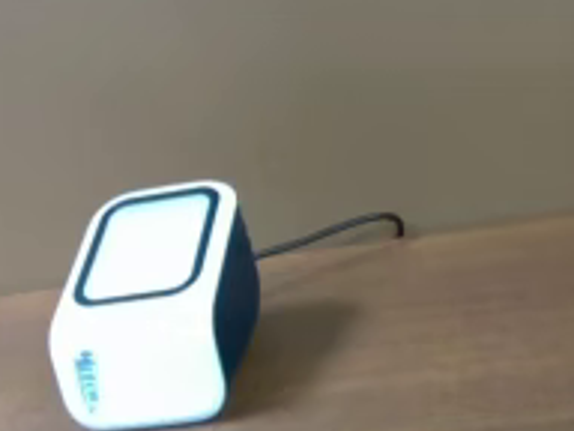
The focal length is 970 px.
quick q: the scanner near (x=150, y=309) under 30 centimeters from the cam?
No.

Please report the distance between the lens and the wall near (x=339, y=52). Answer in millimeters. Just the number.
607

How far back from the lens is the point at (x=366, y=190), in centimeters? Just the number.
64.2

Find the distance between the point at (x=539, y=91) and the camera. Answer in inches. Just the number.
23.1

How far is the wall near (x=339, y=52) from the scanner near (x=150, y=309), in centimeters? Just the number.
21.0

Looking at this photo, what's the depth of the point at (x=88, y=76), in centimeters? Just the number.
65.5

